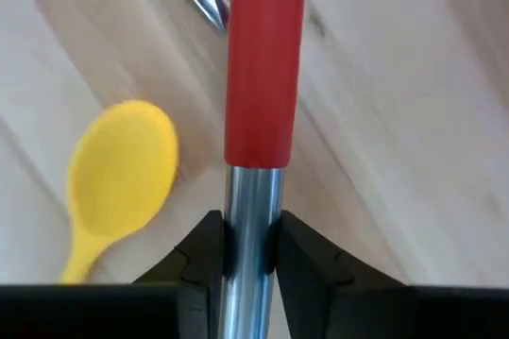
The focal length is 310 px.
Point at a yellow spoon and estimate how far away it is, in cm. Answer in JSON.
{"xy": [123, 165], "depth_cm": 13.6}
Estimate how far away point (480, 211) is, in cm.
14.6
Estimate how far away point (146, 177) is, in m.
0.136
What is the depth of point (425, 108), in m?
0.143
